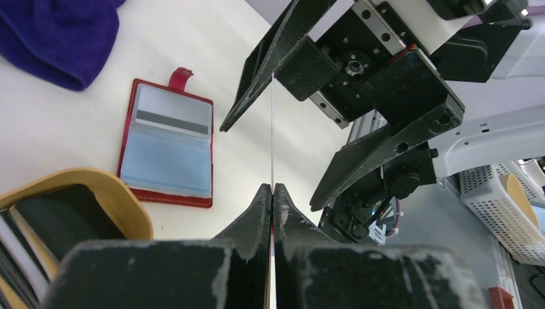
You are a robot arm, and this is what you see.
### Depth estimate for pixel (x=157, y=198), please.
Approximately 289 mm.

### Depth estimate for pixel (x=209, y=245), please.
Approximately 33 mm.

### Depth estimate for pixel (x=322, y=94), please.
Approximately 244 mm.

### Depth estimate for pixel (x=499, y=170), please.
Approximately 771 mm.

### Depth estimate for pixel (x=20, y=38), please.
Approximately 267 mm.

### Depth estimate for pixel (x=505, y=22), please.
Approximately 227 mm.

